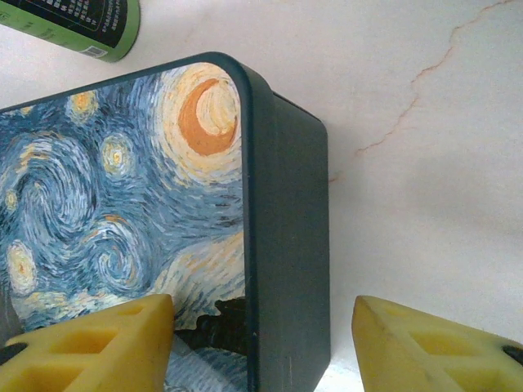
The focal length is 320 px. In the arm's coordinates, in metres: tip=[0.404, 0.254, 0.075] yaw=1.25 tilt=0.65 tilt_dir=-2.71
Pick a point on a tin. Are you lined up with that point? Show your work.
Tin: pixel (124, 188)
Going straight down, the gripper lands at: (264, 310)
Gap right in the picture: about -0.043 m
Gap up in the picture: about 0.035 m
Picture right, in the arm's axes = (cos(yaw), sin(yaw)) = (cos(1.25), sin(1.25)) = (0.315, 0.949)
Picture up, in the arm's axes = (-sin(yaw), cos(yaw)) = (-0.949, 0.315)
Move = gap right * picture right + gap up * picture up = -0.043 * (0.315, 0.949) + 0.035 * (-0.949, 0.315) = (-0.047, -0.030) m
New position = tip + move = (0.404, 0.254) + (-0.047, -0.030) = (0.357, 0.224) m
Distance to move = sqrt((-0.047)^2 + (-0.030)^2) = 0.056 m
Lined up (within 0.02 m)? 0.056 >= 0.02, so no
